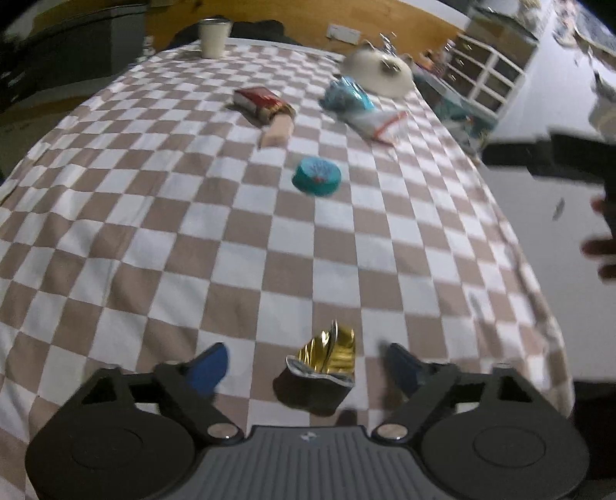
If this photo were rotated 180 degrees, which side of the teal round lid would the white cup be on: right or left?
right
To set a cup down right next to the white cup, which side of the image should it go on, left or right?
left
